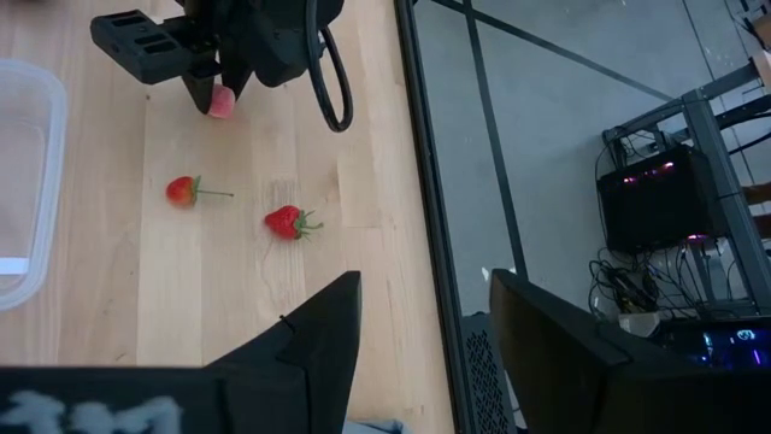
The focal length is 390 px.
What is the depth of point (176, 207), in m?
0.35
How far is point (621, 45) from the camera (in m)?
3.19
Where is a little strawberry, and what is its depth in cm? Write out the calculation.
Pixel: (287, 218)
Endpoints: (285, 207), (301, 238)
Size in the image = √((301 − 285)² + (238 − 207)²) = 35 px
Actual size ≈ 3.6 cm
Distance = focal length × actual size / size in the image = 390 × 3.6 / 35 = 40.1 cm
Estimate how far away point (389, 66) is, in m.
0.53
